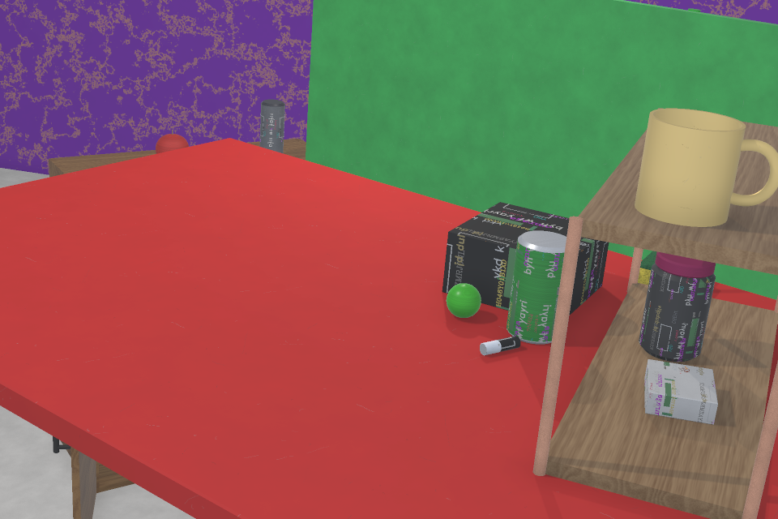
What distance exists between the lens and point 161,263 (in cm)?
142.4

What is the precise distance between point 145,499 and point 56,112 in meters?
2.412

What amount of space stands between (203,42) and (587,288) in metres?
2.983

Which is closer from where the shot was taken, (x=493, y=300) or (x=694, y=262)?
(x=694, y=262)

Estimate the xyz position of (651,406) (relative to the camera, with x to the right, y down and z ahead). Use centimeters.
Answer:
(26.7, 15.0, 109.9)

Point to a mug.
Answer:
(696, 167)

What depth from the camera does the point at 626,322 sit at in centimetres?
132.0

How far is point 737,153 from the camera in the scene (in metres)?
0.918

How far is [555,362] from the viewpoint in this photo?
96.3 centimetres

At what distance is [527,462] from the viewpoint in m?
1.025

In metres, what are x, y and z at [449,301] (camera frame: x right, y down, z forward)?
(0.074, 0.051, 1.317)

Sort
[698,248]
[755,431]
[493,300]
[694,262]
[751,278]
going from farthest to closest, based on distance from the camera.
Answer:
[751,278] → [493,300] → [694,262] → [755,431] → [698,248]

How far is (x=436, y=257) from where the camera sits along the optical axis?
1.523 metres

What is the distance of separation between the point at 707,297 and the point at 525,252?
0.680ft

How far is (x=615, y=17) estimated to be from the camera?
1.762 metres

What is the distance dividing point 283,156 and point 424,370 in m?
0.844

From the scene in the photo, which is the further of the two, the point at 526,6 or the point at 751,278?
the point at 526,6

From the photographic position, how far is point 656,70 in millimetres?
1742

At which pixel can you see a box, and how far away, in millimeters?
(680, 392), 1099 millimeters
